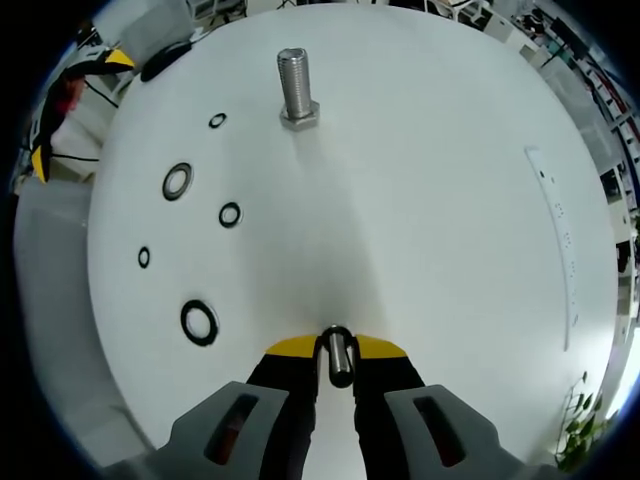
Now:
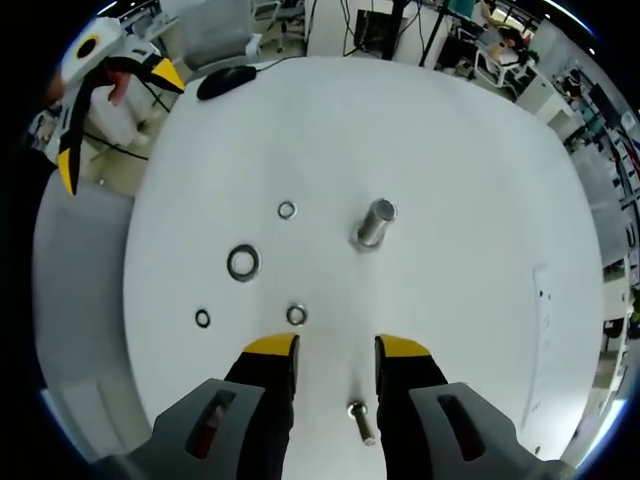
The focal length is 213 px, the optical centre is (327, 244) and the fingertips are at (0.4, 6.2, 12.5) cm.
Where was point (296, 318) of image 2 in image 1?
[229, 217]
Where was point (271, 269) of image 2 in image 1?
[203, 176]
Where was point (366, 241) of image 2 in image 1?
[297, 112]
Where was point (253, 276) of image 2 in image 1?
[186, 189]
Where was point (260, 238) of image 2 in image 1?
[193, 153]
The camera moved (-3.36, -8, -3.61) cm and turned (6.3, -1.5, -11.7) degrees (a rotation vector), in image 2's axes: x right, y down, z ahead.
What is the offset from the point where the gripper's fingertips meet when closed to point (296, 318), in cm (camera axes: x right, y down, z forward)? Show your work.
Same point in image 1: (229, 217)
Lens distortion: small
Corrected for the turn = (229, 217) rotated by (-6.3, 1.5, 11.7) degrees = (242, 222)
Disparity in y = 222 - 318 = -96 px
Pixels from centre = 222 - 244 = -22 px
Depth = (focal length * move down - pixels from centre * move ahead) / disparity = (213 * (-8) - (-22) * (-3.61)) / (-96) = (-1704 - 79.42) / (-96) = -1783.42 / (-96) = 18.6 cm
Right of the camera: about -2.9 cm
Down from the camera: about 6.8 cm
Offset = (right, down, depth) - fingertips = (-2.9, 6.8, 18.6) - (0.4, 6.2, 12.5) = (-3.3, 0.6, 6.1) cm
Between the fingers? no
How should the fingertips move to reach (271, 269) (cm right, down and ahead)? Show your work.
Same point in image 1: (203, 176)
Lens distortion: too large to triangulate
Estimated depth: about 18.9 cm
Right of the camera: about -5.1 cm
Down from the camera: about 2.3 cm
Offset = (right, down, depth) - fingertips = (-5.1, 2.3, 18.9) - (0.4, 6.2, 12.5) = (-5.5, -3.9, 6.4) cm
Between the fingers? no
